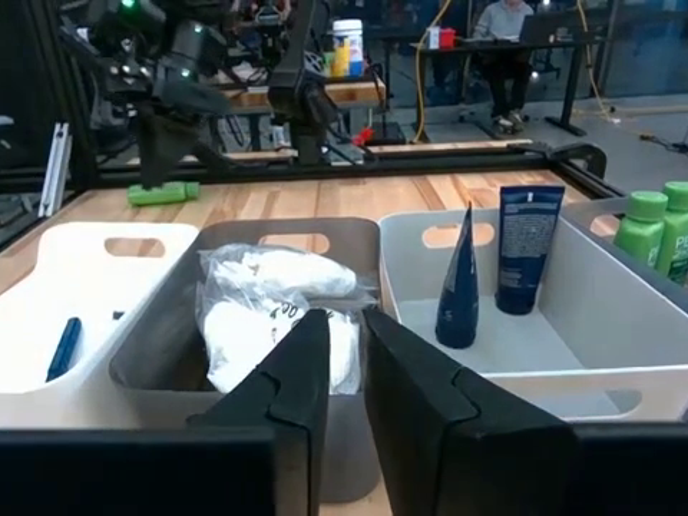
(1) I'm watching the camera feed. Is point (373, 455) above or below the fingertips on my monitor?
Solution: below
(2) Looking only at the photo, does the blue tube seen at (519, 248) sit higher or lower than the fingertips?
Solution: higher
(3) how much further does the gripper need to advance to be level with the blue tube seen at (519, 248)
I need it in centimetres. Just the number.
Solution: 23.3
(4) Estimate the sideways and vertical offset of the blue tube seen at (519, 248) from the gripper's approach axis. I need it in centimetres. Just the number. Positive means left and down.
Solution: -14.8, 6.2
